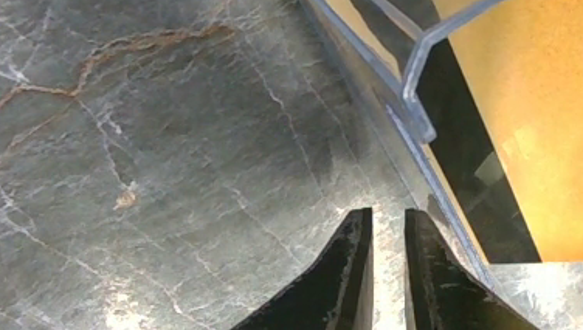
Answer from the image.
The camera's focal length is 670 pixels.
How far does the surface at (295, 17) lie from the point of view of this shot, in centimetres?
Around 13.3cm.

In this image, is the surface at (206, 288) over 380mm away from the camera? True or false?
False.

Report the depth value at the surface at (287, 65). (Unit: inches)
5.4in.

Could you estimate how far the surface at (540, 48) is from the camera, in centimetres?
11.0cm.

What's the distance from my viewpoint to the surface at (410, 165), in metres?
Roughly 0.159m.

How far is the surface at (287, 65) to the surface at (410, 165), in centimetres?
Around 4.1cm.

